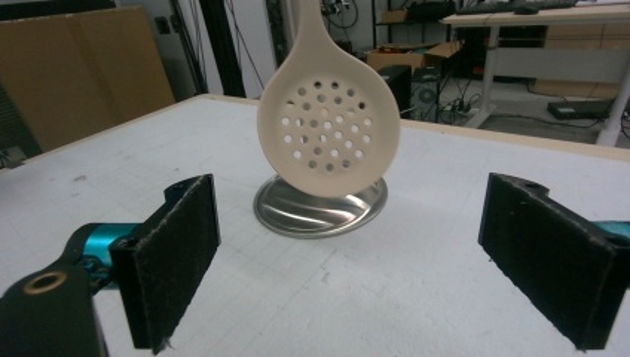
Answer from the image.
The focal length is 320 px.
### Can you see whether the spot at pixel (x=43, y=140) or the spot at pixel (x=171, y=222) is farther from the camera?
spot at pixel (x=43, y=140)

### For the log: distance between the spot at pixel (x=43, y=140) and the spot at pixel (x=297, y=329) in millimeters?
2016

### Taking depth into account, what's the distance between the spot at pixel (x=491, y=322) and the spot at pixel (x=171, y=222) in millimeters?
208

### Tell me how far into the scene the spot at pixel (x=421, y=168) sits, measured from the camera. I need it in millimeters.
366

